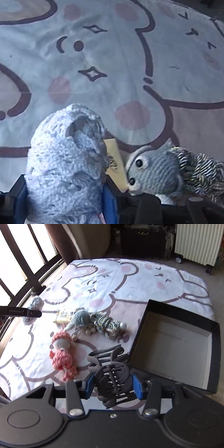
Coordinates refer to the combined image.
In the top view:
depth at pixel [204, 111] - 38.9 centimeters
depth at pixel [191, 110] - 38.0 centimeters
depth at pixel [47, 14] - 40.3 centimeters
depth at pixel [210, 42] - 52.8 centimeters
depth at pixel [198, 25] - 54.2 centimeters
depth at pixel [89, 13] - 43.8 centimeters
